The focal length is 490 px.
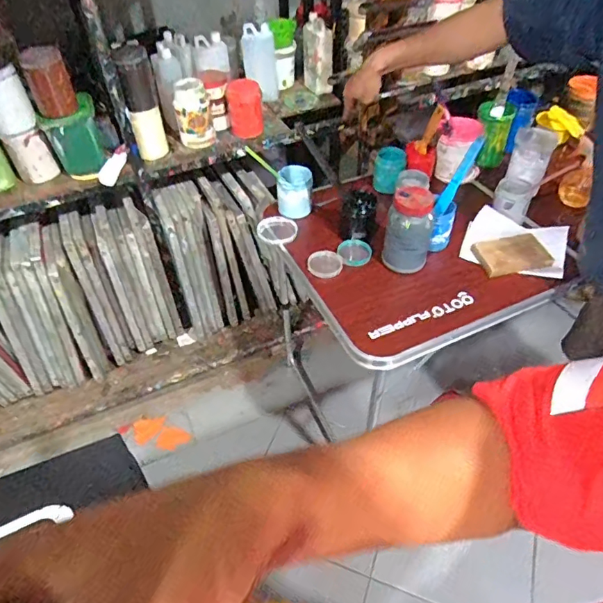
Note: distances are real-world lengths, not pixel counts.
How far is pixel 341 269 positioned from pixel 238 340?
2.299 feet

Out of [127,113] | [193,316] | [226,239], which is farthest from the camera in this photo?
[193,316]

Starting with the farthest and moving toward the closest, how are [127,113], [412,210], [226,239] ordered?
1. [226,239]
2. [127,113]
3. [412,210]

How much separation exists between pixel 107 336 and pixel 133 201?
45.8 cm

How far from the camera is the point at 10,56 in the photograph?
1059mm

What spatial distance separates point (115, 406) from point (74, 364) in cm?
18.8

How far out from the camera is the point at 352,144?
1617 millimetres

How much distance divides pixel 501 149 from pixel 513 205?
10.03 inches

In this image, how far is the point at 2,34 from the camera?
1.019 metres

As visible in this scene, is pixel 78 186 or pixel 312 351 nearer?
pixel 78 186

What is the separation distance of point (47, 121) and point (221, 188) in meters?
0.535

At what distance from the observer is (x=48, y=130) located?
3.804ft

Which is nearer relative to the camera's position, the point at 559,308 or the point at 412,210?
the point at 412,210

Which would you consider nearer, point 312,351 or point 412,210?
point 412,210

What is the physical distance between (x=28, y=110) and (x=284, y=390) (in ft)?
3.618

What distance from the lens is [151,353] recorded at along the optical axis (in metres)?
1.693

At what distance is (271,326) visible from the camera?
5.676 ft

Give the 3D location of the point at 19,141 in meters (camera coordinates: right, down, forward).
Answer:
(-0.680, -0.386, 1.178)

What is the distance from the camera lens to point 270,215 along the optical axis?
4.274 feet

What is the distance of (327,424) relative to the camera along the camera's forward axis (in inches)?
63.03

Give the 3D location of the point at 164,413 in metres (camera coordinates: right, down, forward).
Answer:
(-0.456, 0.373, 1.623)

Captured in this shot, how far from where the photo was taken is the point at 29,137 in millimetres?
1170

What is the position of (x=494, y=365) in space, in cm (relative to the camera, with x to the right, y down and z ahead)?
(67.8, 22.5, 171.0)
